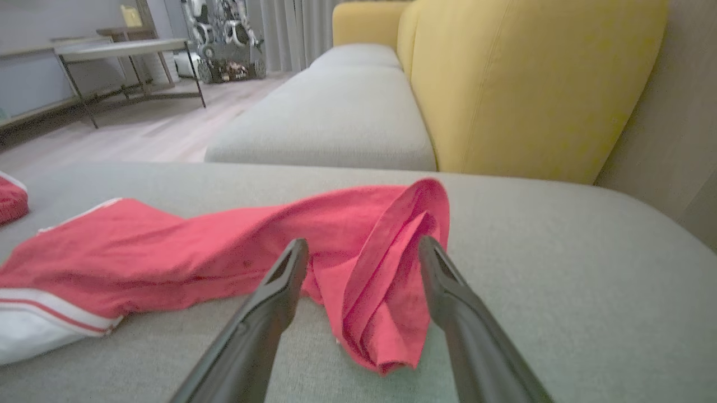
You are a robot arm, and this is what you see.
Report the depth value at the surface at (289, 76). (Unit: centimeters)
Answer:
I'd say 318.8cm.
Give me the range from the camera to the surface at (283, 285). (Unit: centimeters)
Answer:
About 8.5cm from the camera.
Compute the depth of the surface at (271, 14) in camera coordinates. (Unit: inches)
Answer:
The surface at (271, 14) sits about 121.7in away.
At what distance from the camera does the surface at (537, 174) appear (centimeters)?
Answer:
Approximately 54.9cm.
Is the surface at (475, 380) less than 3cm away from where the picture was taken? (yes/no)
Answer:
No.
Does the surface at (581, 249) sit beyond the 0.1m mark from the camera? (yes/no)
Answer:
Yes.
